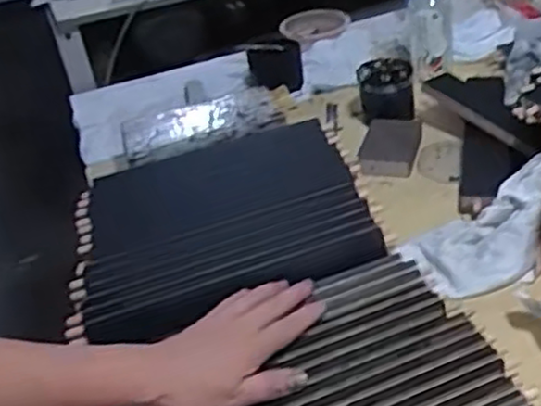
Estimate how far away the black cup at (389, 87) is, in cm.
96.6
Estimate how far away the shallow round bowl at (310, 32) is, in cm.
123.8
